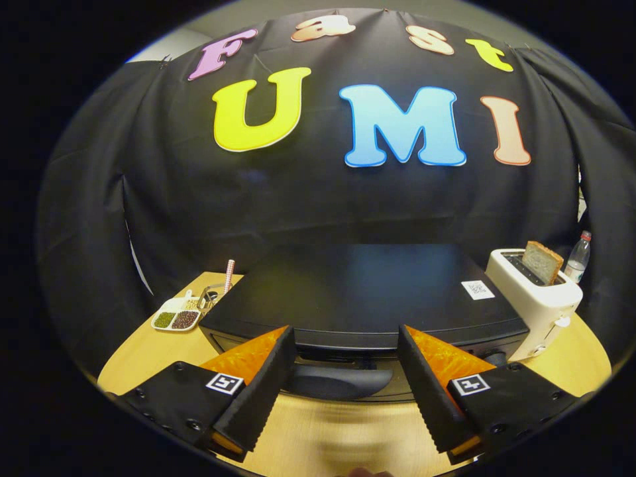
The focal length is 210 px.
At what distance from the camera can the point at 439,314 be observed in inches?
5.91

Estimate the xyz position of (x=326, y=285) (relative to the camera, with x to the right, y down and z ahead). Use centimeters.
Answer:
(0.8, 5.8, 22.8)

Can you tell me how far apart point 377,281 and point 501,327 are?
14.3 cm

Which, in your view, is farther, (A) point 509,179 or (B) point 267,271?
(A) point 509,179

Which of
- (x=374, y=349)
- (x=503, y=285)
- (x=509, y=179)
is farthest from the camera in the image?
(x=509, y=179)

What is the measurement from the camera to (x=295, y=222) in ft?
1.856

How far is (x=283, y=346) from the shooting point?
4.58 inches

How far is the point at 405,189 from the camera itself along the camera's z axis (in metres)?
0.507

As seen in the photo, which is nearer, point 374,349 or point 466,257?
point 374,349

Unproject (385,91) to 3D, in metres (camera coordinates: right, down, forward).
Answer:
(0.157, -0.463, 0.420)

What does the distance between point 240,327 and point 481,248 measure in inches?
26.26

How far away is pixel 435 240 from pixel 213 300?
61.6 centimetres

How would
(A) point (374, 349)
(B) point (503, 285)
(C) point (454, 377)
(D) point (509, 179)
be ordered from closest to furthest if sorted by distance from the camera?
(C) point (454, 377) < (A) point (374, 349) < (B) point (503, 285) < (D) point (509, 179)

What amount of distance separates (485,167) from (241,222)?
73.2 centimetres

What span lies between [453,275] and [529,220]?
23.84 inches

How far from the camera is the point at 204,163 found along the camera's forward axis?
533 mm

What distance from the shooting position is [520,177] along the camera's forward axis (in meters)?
0.414

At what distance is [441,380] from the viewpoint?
0.200ft

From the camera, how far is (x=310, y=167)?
0.519m

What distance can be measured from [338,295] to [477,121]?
662 millimetres

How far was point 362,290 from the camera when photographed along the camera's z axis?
0.209 meters

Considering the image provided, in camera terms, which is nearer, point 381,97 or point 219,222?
point 381,97

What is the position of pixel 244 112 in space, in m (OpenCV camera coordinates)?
(-0.228, -0.404, 0.477)
